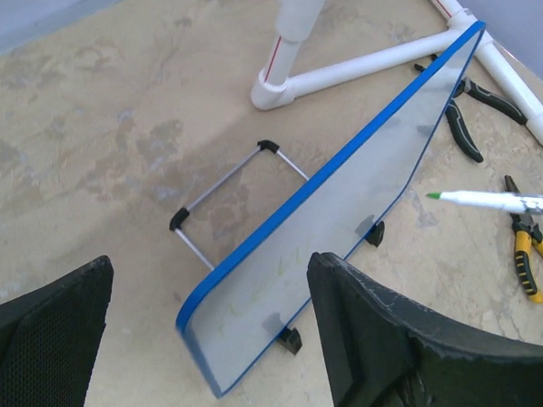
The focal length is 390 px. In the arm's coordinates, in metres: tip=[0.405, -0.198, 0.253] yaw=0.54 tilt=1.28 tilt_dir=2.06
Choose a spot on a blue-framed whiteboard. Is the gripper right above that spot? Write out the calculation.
Blue-framed whiteboard: pixel (212, 322)
Going straight down, the gripper lands at: (210, 275)
Gap right in the image ≈ 0.005 m
Gap up in the image ≈ -0.016 m
Image right, in the arm's axes = (cos(yaw), sin(yaw)) = (cos(0.54), sin(0.54)) = (0.858, 0.514)
Image up, in the arm's axes = (-sin(yaw), cos(yaw)) = (-0.514, 0.858)
Move = gap right × image right + gap up × image up = 0.005 × (0.858, 0.514) + (-0.016) × (-0.514, 0.858) = (0.013, -0.011) m
New position = tip + move = (0.405, -0.198) + (0.013, -0.011) = (0.418, -0.209) m
Distance to move = √(0.013² + (-0.011)²) = 0.017 m
Lined up (within 0.02 m)? 0.017 < 0.02, so yes
